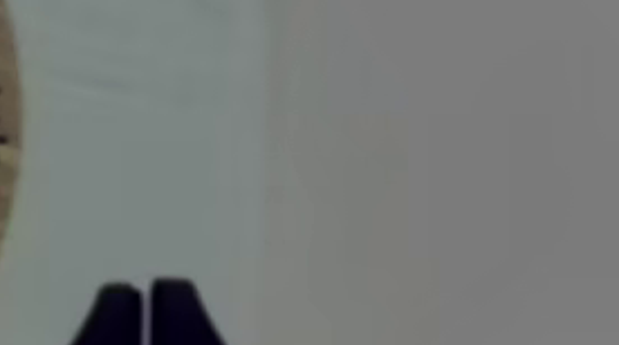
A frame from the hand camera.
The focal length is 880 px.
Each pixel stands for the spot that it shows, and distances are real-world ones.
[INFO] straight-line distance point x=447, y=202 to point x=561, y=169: 2.9 in
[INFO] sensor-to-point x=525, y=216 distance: 19.4 in
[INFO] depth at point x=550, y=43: 19.2 in
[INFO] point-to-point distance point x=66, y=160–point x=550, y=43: 10.9 in
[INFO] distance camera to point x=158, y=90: 19.4 in
